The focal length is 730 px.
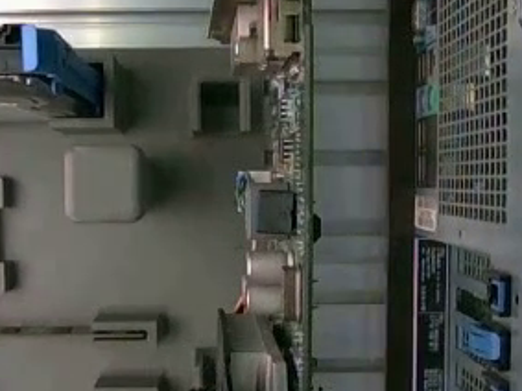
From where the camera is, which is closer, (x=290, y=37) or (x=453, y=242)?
(x=290, y=37)

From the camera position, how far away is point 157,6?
41.1 centimetres

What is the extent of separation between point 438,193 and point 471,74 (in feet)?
0.221

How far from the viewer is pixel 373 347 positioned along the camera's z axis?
0.420 m

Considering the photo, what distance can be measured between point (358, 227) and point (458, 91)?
111 mm

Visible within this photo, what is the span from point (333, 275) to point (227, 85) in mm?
126

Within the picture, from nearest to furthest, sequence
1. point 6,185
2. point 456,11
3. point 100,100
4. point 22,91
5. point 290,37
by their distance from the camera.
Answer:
point 290,37 → point 22,91 → point 456,11 → point 100,100 → point 6,185

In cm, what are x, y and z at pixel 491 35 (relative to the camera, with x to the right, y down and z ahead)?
(9.1, -6.3, 29.4)

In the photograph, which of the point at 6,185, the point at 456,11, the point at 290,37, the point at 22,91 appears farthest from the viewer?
the point at 6,185

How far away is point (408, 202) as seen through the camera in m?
0.403

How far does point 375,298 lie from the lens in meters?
0.420

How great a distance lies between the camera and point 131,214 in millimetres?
268

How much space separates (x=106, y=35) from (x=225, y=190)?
0.366 feet

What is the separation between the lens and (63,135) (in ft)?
1.327

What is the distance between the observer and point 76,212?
0.875 ft

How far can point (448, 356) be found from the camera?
1.333ft

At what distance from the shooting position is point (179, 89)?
1.337ft

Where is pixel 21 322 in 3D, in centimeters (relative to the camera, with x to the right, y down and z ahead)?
(-13.6, 7.2, 40.4)

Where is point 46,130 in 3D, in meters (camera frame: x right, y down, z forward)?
(-0.121, -0.037, 0.403)

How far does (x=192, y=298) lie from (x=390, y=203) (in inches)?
4.80

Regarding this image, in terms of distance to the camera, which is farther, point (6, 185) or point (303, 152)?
point (6, 185)

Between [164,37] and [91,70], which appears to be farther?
[164,37]
